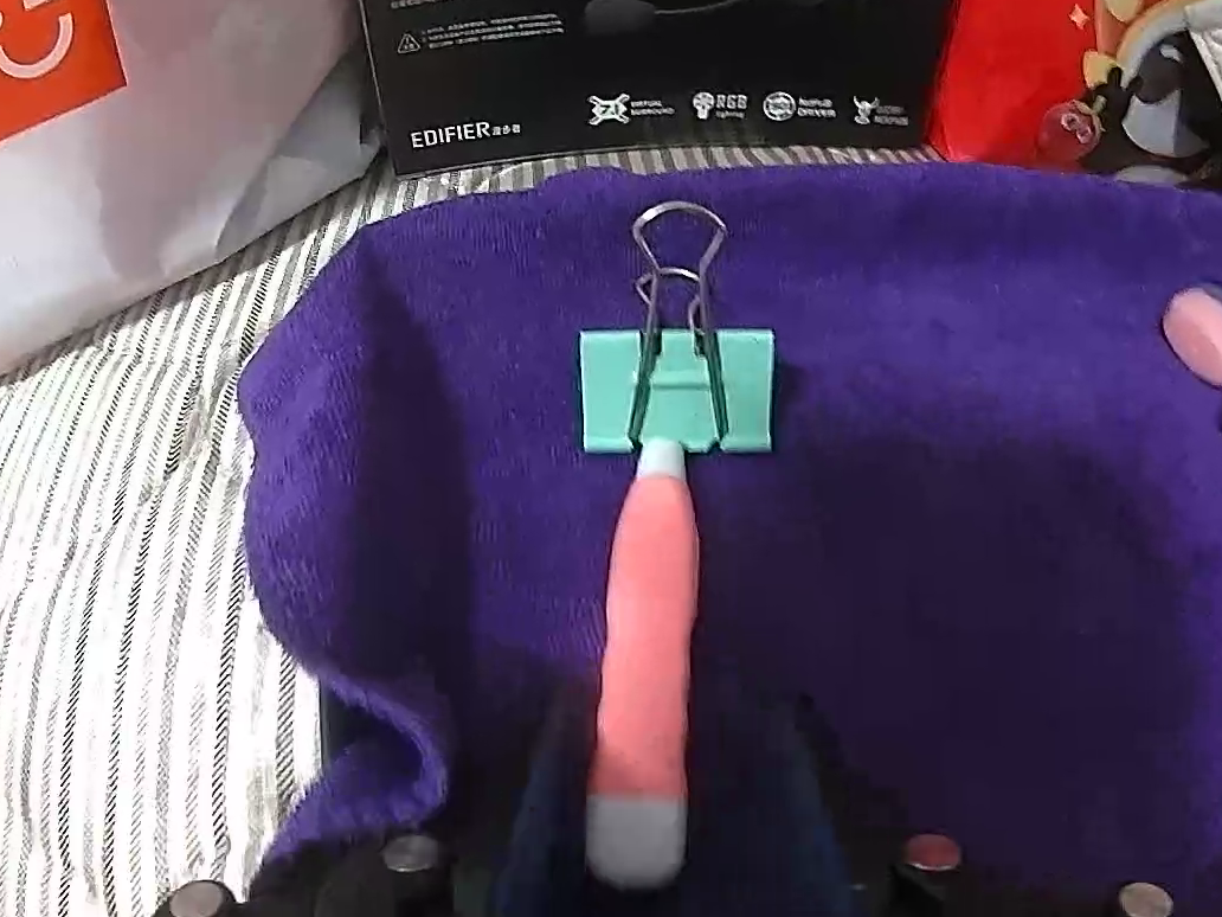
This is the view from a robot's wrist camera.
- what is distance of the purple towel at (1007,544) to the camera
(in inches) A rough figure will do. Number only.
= 6
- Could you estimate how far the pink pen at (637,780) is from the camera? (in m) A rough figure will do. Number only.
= 0.11
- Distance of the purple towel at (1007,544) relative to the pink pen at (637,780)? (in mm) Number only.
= 97
